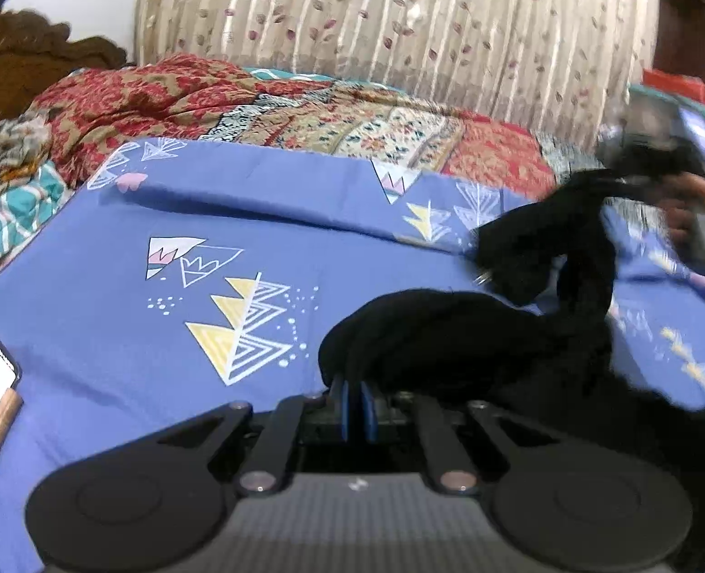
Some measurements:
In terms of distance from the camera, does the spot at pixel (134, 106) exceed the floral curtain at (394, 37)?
no
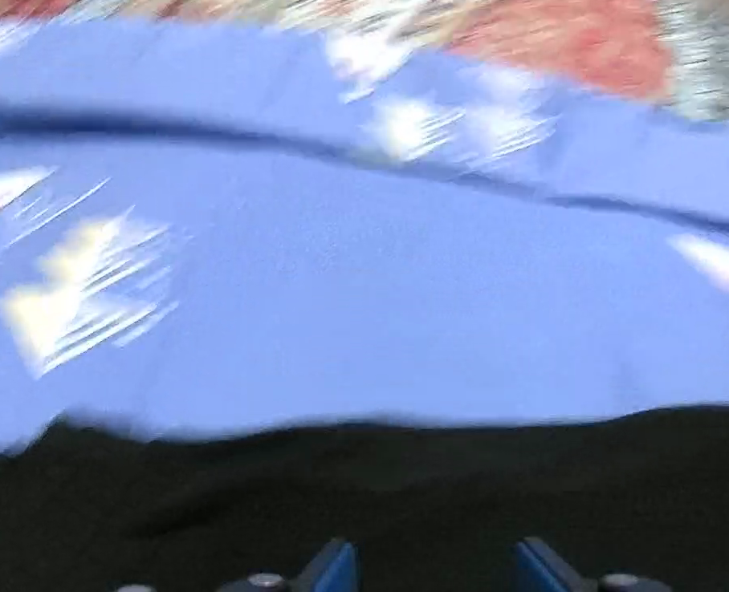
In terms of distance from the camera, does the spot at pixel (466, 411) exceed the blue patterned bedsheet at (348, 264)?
no
